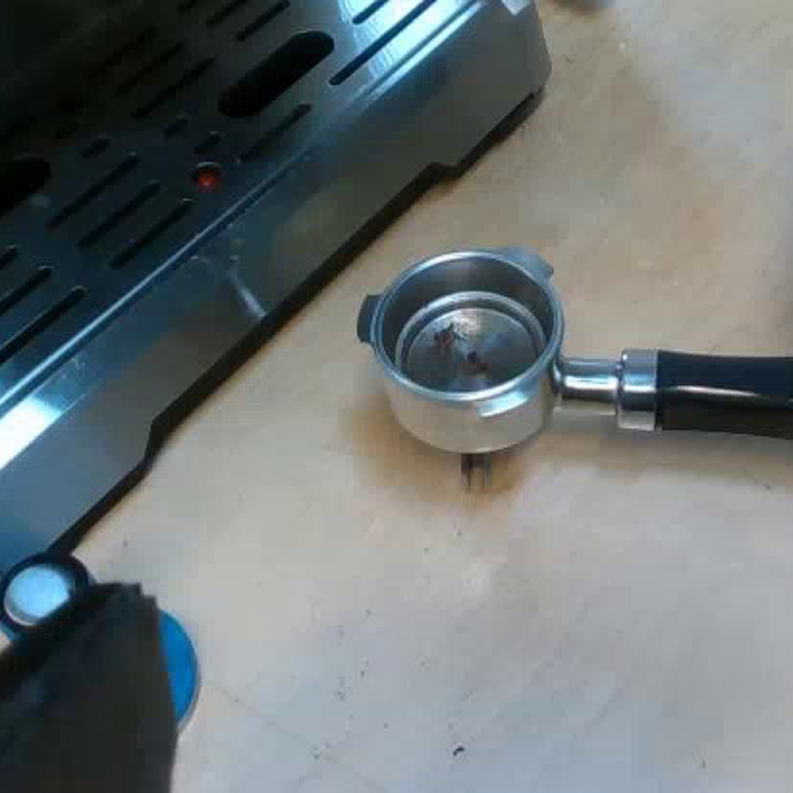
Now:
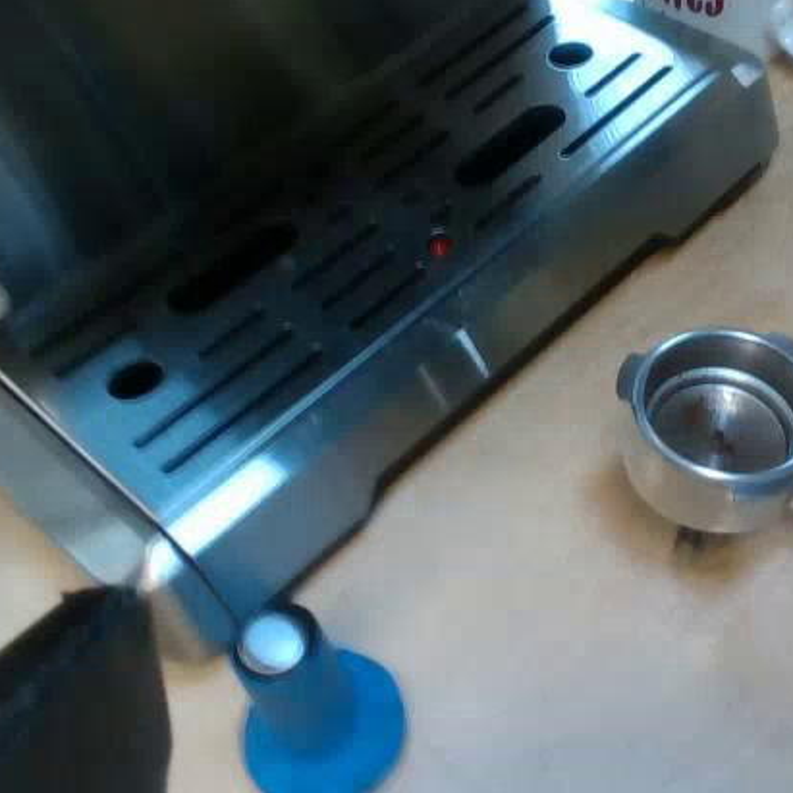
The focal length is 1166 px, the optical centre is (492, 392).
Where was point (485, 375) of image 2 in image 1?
[259, 313]
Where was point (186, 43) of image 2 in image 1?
out of view
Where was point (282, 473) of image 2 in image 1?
[46, 422]
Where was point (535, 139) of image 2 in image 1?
[303, 68]
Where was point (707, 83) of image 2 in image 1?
[475, 11]
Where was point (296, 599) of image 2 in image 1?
[74, 551]
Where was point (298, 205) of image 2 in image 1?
[52, 140]
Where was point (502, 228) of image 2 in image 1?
[273, 160]
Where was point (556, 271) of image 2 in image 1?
[331, 202]
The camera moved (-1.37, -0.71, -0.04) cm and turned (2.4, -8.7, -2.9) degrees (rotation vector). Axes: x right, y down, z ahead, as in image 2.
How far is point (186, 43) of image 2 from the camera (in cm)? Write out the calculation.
Same point in image 1: out of view, so can't triangulate
Depth by eye ≈ 41.4 cm
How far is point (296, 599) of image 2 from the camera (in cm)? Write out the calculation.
Same point in image 1: (74, 551)
Lens distortion: small
Corrected for the turn = (74, 551) rotated by (-2.4, 8.7, 2.9) degrees = (255, 577)
Parallax in x = 255 − 296 = -41 px
Pixels from centre = 255 − 492 = -237 px
Depth = (focal length × move right − pixels from centre × move ahead) / parallax = (1166 × (-1.37) − (-237) × (-0.04)) / (-41) = (-1597.42 − 9.48) / (-41) = -1606.9 / (-41) = 39.2 cm
